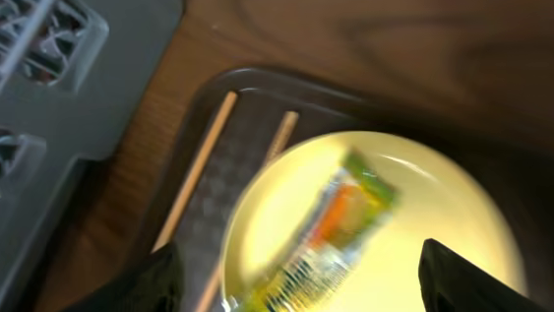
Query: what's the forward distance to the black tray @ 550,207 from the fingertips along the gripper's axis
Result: The along-axis distance from the fingertips to the black tray @ 550,207 works out to 10.8 centimeters.
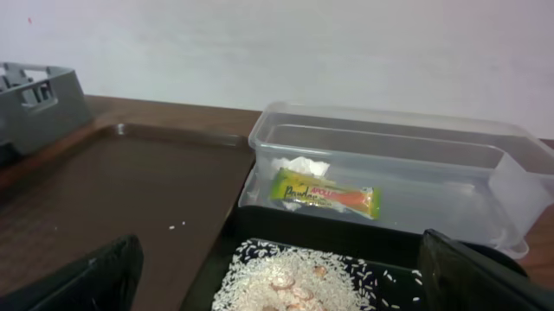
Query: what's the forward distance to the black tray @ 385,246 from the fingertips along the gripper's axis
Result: The along-axis distance from the fingertips to the black tray @ 385,246 works out to 14.2 centimeters.
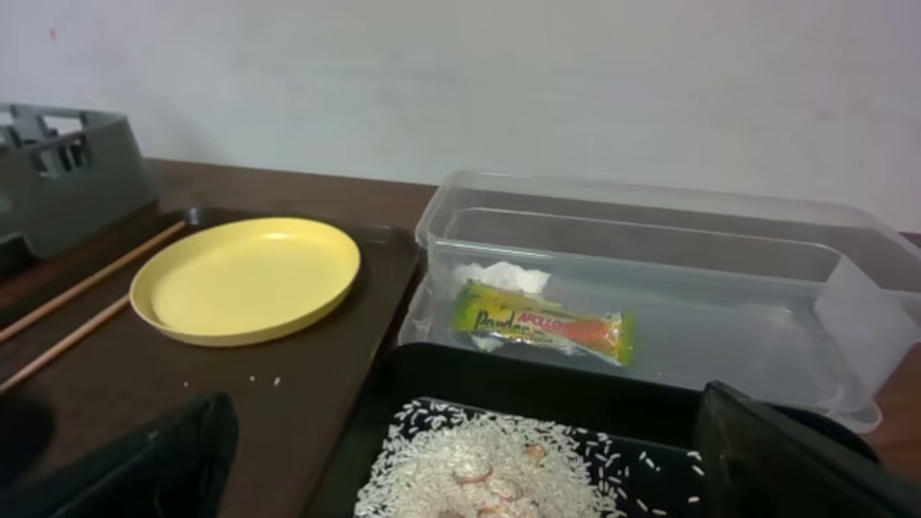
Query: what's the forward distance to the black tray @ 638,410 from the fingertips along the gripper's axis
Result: The along-axis distance from the fingertips to the black tray @ 638,410 works out to 14.3 centimeters.
